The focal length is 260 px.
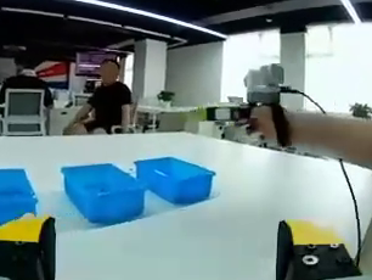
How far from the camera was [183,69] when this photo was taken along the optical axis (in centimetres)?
533.5

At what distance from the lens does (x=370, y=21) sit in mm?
3378

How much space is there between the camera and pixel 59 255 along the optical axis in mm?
287

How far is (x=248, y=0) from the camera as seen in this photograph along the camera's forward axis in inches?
142.82

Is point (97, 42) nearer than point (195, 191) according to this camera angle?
No

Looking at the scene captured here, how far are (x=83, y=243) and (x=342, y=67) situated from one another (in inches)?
195.14

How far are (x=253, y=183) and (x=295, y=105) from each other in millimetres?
4524

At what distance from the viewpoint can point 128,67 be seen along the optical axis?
5.124m

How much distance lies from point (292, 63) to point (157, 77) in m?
2.800

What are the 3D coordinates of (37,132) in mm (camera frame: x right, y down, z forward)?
(-1589, -45, 2429)

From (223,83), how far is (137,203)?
489.8cm

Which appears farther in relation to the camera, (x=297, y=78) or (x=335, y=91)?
(x=297, y=78)

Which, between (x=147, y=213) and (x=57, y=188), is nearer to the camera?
(x=147, y=213)

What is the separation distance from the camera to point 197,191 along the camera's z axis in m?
0.539

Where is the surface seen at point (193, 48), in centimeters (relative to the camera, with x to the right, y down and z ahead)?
(16.5, -193.9, 522.6)

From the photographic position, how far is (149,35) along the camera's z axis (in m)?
4.999

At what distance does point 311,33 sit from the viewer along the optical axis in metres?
4.352

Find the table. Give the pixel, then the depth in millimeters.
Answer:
[214, 278], 287 millimeters
